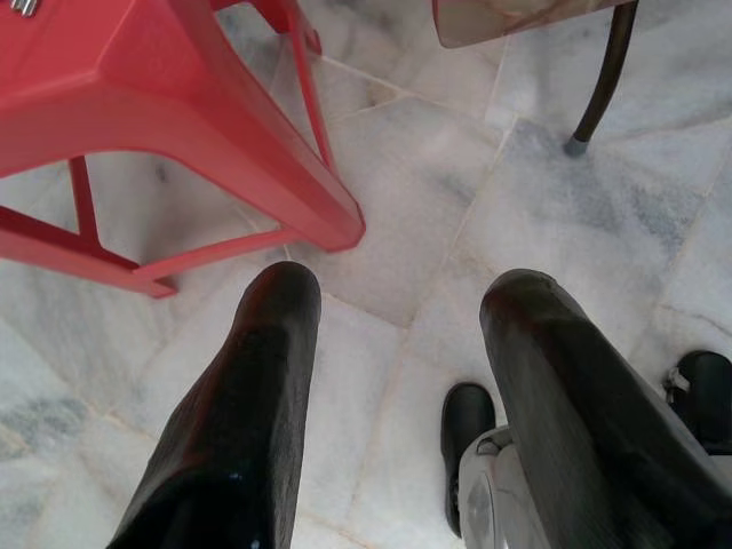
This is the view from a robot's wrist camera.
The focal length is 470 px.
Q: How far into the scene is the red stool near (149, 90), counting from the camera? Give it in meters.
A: about 0.251 m
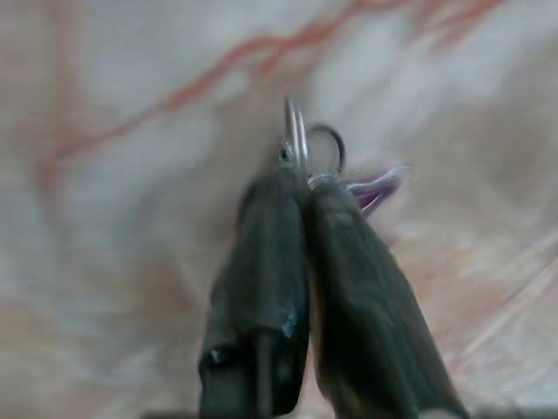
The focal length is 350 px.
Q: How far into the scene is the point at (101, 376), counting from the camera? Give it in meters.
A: about 0.140 m
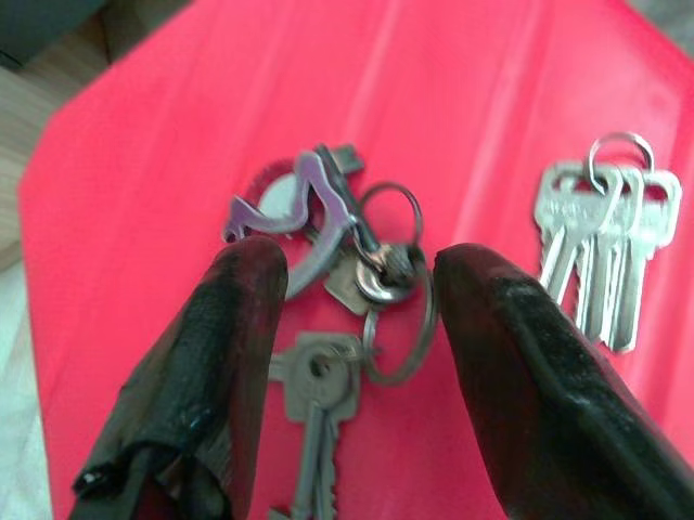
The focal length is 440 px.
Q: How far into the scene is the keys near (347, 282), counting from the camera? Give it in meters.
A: about 0.128 m
